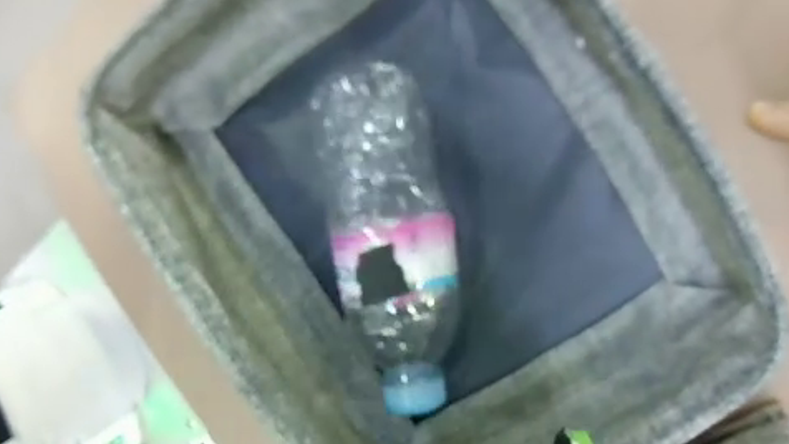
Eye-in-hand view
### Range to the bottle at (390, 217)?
26.5 cm.

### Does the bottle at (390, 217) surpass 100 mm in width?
No

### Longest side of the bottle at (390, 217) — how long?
I'd say 17.2 cm.

